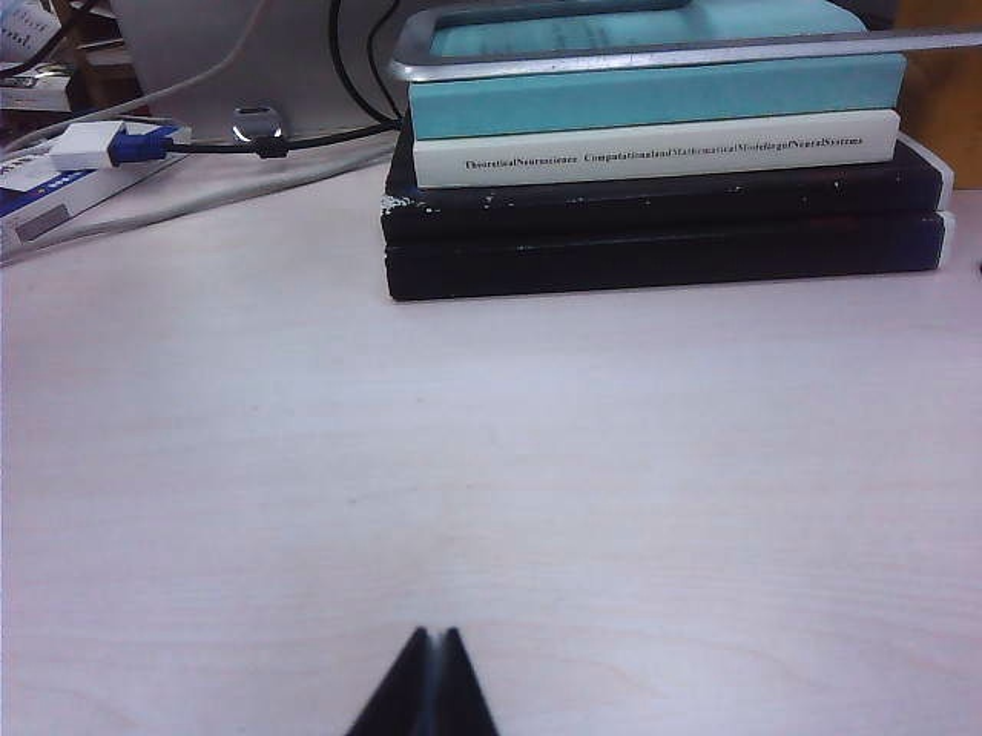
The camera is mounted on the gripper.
Operator: Are the gripper and the books at (659, 184) aligned to within 47 millimetres? (yes/no)
Robot: no
Operator: How much reach is still needed along the approach axis to get level with the books at (659, 184) (millimeters)?
Robot: 298 millimetres
